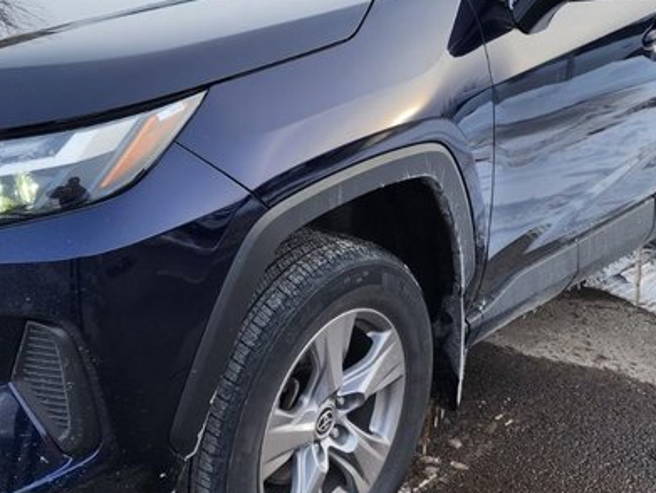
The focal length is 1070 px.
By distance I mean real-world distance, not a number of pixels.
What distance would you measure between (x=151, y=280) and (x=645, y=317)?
2722 millimetres

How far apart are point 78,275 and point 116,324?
0.11 m

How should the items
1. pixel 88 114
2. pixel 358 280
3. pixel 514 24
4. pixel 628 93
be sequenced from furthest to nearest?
1. pixel 628 93
2. pixel 514 24
3. pixel 358 280
4. pixel 88 114

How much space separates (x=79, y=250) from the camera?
5.58 ft

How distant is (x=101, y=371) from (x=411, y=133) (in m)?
0.84

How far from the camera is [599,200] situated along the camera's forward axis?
3127 mm

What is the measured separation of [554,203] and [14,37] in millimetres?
1506

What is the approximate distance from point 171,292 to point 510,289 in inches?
49.6

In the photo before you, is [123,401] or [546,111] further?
[546,111]

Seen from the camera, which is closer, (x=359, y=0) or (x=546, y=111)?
(x=359, y=0)

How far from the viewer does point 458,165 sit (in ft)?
7.91

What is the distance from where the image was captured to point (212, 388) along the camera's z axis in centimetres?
192

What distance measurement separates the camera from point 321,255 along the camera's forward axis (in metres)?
2.11

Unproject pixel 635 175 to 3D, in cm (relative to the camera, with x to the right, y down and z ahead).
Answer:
(89, -22, 329)

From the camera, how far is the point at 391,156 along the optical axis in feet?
7.18

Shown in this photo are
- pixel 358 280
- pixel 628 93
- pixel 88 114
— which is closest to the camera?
pixel 88 114

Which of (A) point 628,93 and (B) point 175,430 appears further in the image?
(A) point 628,93

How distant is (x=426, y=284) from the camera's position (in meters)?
2.59

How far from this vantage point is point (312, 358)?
2207 mm

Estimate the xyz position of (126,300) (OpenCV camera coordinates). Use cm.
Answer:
(-33, 9, 175)

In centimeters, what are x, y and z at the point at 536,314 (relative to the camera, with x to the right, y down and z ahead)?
(73, 23, 403)

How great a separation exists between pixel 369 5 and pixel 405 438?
986 millimetres

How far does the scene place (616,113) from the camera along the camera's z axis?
305 cm
